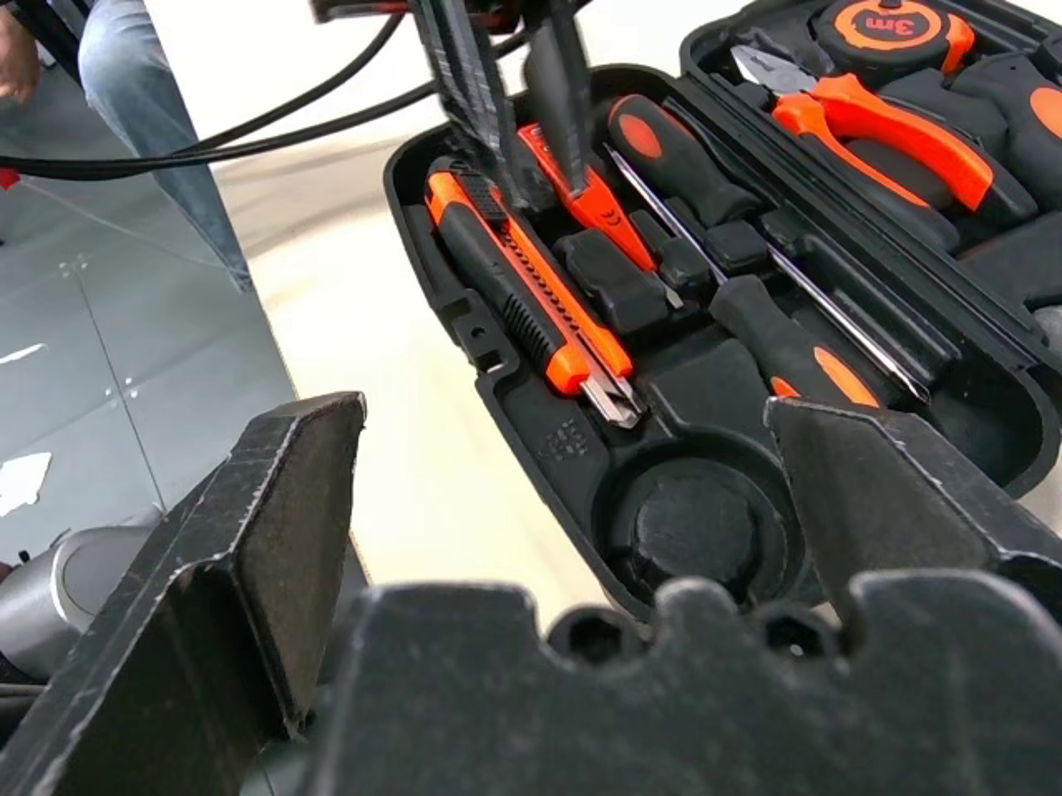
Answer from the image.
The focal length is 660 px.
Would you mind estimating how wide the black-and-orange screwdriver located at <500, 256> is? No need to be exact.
Approximately 26 mm
